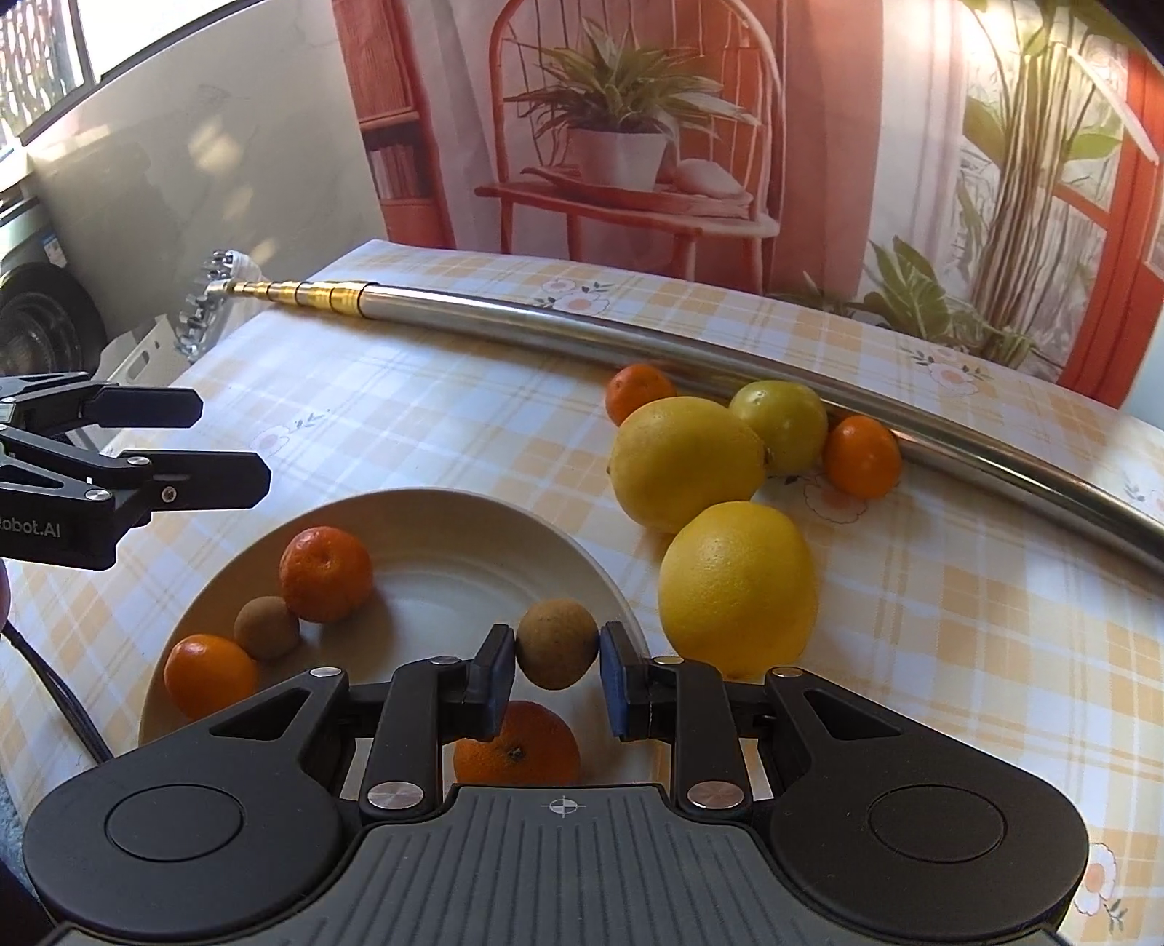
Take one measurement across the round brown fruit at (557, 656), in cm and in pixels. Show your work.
Real size ≈ 2.4 cm
Edges: (557, 598), (557, 690)
Size in pixels = 690 − 598 = 92 px
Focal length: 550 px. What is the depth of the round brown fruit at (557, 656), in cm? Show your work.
Distance from the camera = focal length × real size ÷ size in pixels = 550 × 2.4 ÷ 92 = 14.3 cm
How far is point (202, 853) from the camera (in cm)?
3.9
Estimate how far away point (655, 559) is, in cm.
22.0
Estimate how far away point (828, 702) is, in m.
0.077
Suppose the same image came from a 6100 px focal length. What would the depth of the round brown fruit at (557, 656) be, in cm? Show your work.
Distance from the camera = focal length × real size ÷ size in pixels = 6100 × 2.4 ÷ 92 = 159.1 cm
